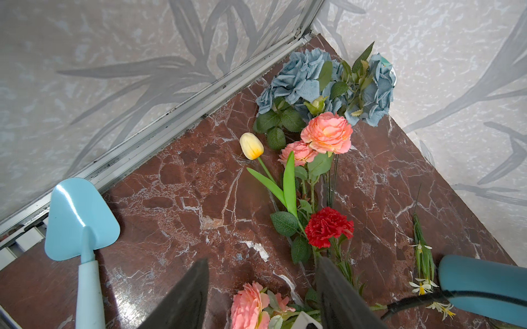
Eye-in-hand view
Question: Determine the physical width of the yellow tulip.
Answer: 34 millimetres

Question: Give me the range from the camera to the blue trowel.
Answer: 228 millimetres

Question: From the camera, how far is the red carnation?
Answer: 267 millimetres

